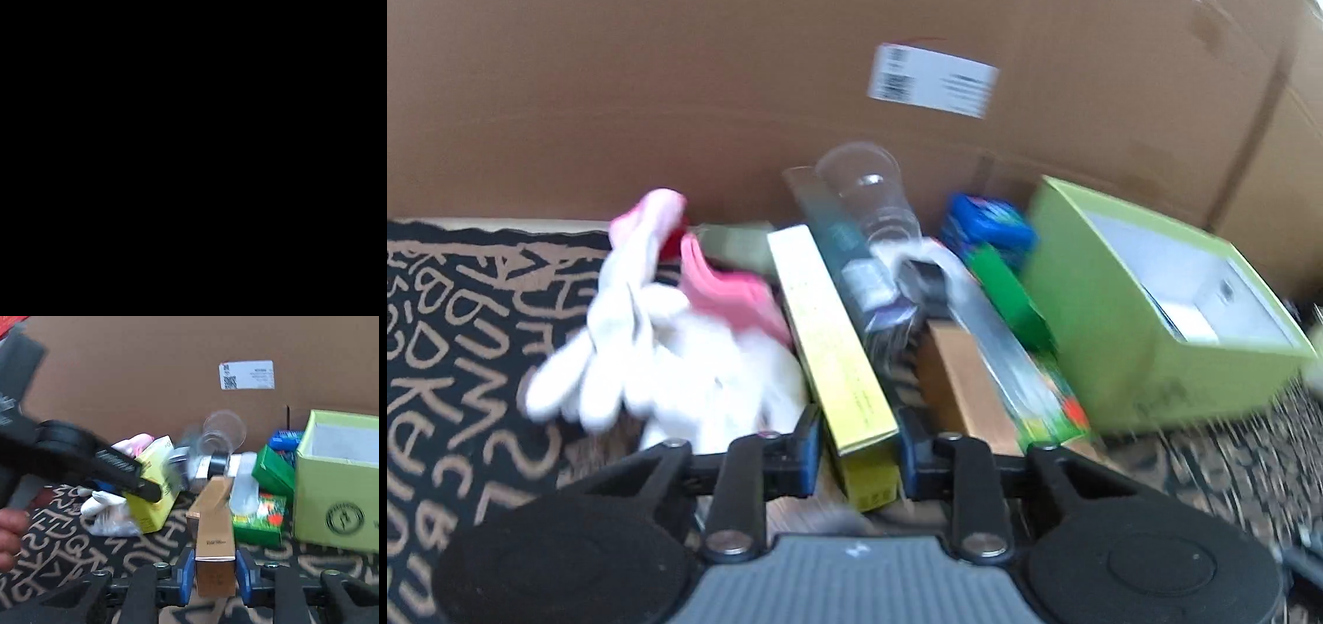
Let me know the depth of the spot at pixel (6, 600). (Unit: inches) 7.8 inches
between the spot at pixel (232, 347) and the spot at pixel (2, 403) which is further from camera the spot at pixel (232, 347)
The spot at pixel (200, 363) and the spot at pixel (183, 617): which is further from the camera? the spot at pixel (200, 363)
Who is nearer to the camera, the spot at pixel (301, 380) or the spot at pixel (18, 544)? the spot at pixel (18, 544)
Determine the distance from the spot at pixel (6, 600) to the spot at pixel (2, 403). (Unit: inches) 7.2 inches
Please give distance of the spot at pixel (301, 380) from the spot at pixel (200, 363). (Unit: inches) 6.0 inches
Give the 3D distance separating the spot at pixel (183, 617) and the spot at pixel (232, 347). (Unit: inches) 13.8 inches
